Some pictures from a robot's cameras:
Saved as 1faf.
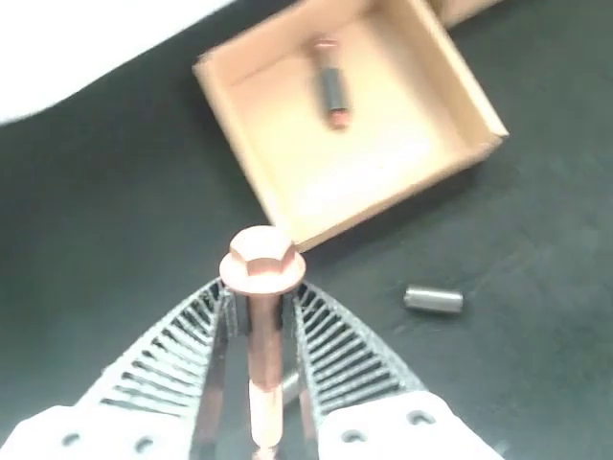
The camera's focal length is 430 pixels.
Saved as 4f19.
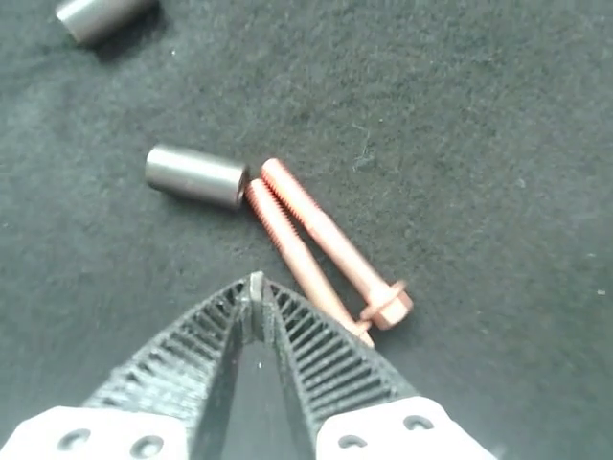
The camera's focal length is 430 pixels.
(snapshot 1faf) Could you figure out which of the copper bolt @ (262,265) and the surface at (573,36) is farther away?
The surface at (573,36).
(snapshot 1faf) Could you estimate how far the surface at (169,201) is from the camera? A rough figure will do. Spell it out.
Thirteen inches.
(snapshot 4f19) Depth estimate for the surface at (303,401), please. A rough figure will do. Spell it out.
Three inches.
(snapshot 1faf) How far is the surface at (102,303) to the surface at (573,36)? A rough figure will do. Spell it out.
Sixteen inches.
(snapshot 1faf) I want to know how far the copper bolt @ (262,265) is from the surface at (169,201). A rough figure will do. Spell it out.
Nine inches.
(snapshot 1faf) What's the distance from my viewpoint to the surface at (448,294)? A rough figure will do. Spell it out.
Eleven inches.
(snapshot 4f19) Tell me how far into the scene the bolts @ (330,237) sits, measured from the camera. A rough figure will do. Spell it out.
Six inches.
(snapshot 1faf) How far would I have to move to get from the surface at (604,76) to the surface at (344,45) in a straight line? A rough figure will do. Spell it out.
Eight inches.
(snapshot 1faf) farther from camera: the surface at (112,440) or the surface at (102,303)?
The surface at (102,303).
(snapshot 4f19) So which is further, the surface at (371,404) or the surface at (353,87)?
The surface at (353,87).
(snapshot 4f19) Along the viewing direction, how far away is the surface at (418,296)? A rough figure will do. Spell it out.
Seven inches.
